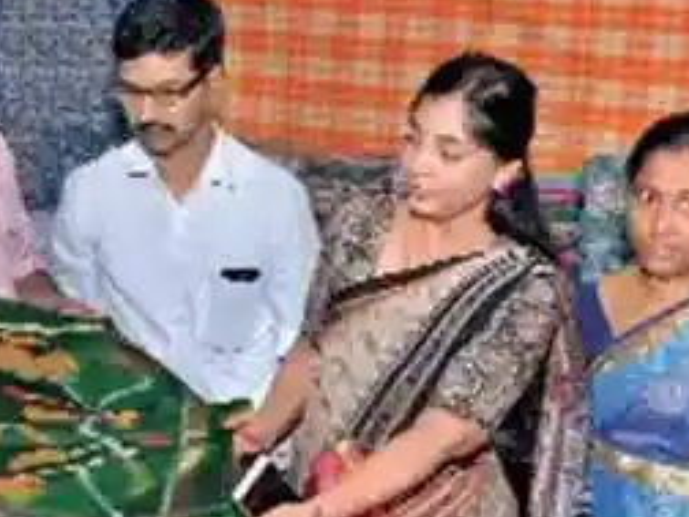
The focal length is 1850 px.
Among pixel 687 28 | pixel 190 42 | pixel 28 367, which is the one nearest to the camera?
pixel 28 367

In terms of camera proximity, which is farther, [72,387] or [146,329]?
[146,329]

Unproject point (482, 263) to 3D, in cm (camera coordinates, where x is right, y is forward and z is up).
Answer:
(19, 258, -1)

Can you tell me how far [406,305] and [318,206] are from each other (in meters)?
2.24

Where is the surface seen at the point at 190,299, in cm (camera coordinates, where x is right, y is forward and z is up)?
(-30, 358, -8)

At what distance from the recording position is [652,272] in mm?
3091

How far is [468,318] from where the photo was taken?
2548 mm

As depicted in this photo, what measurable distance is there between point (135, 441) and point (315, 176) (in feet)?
8.67

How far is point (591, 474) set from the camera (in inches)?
120

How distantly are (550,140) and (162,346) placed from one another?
1759 mm

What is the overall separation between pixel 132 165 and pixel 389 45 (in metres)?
1.64

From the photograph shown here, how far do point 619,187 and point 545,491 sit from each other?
6.34 feet

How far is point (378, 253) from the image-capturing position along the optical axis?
8.84ft

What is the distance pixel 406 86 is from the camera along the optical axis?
5.11 m

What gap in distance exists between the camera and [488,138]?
255 centimetres

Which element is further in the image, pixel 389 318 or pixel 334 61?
pixel 334 61

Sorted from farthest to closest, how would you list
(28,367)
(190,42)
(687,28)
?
(687,28) > (190,42) > (28,367)

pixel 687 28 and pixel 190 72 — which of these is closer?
pixel 190 72

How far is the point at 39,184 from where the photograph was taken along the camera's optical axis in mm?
5466

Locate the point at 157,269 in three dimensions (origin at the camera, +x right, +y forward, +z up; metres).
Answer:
(-0.36, 3.57, -0.02)

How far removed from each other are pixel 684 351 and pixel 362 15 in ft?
7.47

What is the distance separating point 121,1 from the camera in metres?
5.32

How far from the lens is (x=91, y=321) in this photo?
8.39 feet
